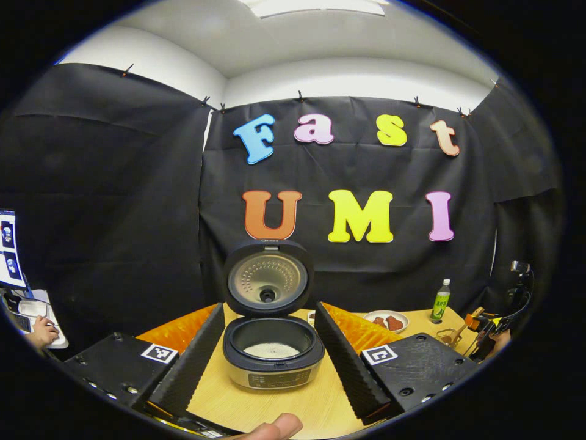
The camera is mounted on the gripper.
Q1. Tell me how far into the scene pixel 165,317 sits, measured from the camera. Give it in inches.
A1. 29.6 inches.

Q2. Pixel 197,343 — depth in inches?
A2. 3.0 inches.

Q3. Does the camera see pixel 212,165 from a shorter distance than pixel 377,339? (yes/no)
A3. No.

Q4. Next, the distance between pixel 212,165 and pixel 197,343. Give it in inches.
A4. 46.2 inches.

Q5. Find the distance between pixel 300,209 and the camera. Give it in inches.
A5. 40.9 inches.

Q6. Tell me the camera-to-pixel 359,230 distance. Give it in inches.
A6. 38.5 inches.

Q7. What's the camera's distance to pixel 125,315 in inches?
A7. 21.4 inches.

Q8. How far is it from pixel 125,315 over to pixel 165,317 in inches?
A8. 9.8 inches.

